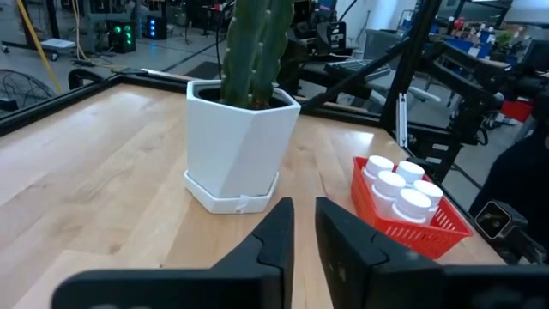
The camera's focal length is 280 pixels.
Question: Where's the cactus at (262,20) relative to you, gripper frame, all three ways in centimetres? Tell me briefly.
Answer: You'd move 2.6 cm left, 9.0 cm up and 21.6 cm forward.

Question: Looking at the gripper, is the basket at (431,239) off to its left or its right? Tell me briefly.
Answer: Easy: right.

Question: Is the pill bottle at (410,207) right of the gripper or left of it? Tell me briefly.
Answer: Confirmed: right.

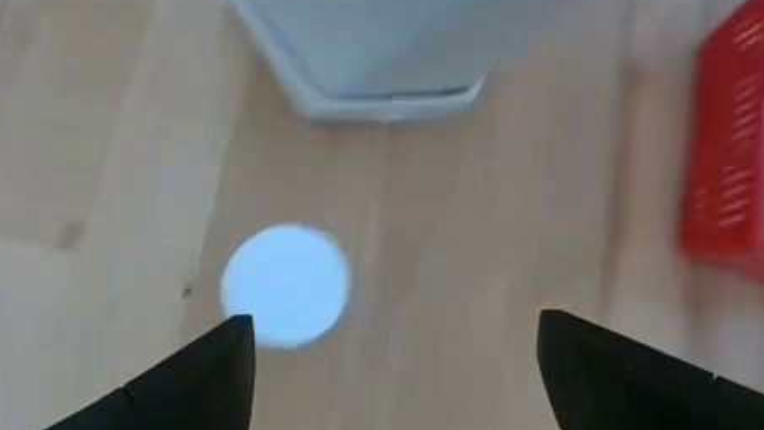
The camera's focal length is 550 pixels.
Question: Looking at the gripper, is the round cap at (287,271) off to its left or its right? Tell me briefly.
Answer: Easy: left.

